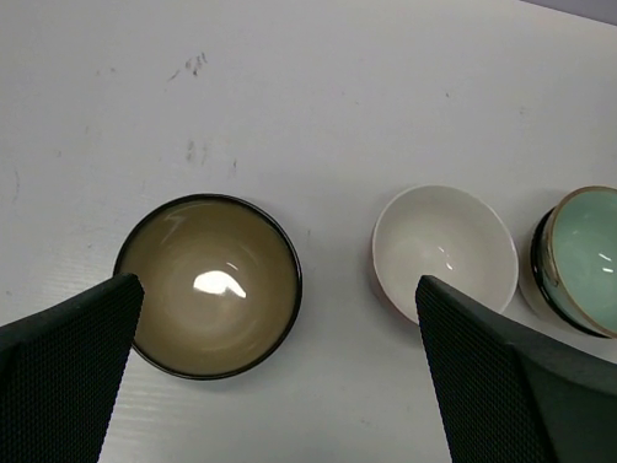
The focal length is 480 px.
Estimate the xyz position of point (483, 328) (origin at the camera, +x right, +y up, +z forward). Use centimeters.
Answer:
(3.6, -2.0, 9.9)

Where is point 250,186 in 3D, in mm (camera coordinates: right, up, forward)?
(-50, 39, 409)

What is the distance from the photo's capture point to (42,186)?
374 mm

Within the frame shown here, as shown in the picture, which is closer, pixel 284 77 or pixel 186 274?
pixel 186 274

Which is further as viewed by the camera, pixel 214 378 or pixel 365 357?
pixel 365 357

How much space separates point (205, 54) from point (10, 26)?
0.556ft

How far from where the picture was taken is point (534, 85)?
1.659ft

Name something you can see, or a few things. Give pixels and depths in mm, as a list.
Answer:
- green bowl [611, 262]: 409 mm
- white bowl [445, 251]: 411 mm
- table [273, 65]: 448 mm
- tan bowl [207, 285]: 363 mm

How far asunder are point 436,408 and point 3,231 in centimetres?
36.6

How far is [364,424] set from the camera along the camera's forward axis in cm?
37.3

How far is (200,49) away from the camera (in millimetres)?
437

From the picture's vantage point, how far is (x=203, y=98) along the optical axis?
16.67 inches

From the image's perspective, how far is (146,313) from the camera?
33.0 cm

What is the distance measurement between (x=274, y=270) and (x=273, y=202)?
8.3 centimetres

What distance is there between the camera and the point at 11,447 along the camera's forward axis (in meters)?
0.08

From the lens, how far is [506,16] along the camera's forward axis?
0.53 m

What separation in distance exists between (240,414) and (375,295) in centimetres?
14.3

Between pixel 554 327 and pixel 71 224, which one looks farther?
pixel 554 327
